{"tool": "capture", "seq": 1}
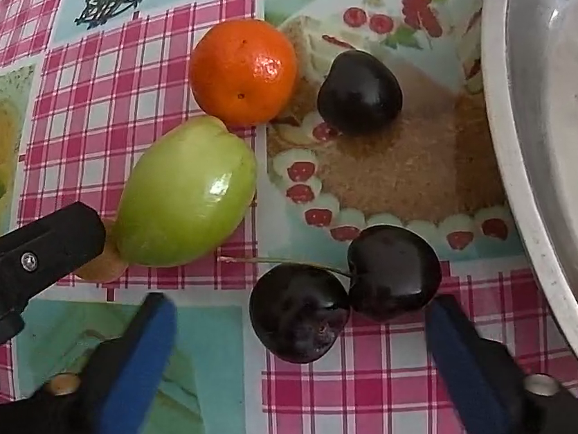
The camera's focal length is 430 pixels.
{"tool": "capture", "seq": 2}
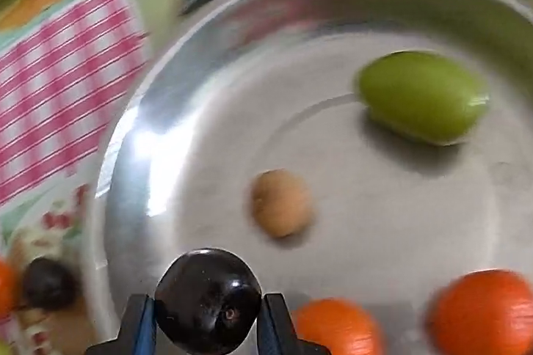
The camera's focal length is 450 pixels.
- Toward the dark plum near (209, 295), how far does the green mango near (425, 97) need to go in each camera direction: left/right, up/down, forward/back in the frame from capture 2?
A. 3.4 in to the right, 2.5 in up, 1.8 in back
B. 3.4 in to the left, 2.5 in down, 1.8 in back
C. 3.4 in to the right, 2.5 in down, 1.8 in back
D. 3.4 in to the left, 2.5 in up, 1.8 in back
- B
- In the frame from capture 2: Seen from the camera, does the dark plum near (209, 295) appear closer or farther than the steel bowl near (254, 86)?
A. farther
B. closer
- B
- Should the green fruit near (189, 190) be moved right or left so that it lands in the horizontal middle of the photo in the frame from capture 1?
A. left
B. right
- B
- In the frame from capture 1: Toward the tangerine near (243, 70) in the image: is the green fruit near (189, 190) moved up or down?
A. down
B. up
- B
